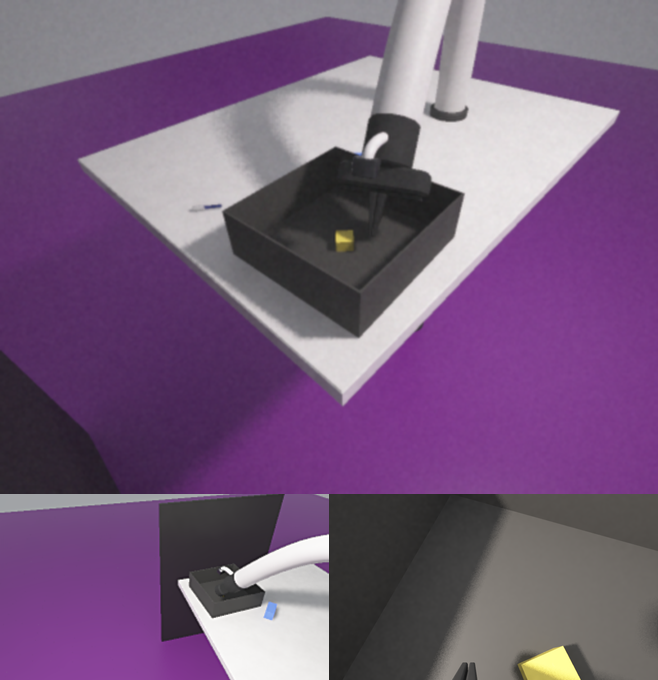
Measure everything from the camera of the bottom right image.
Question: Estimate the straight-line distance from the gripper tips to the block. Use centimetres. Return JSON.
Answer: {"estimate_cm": 4.3}

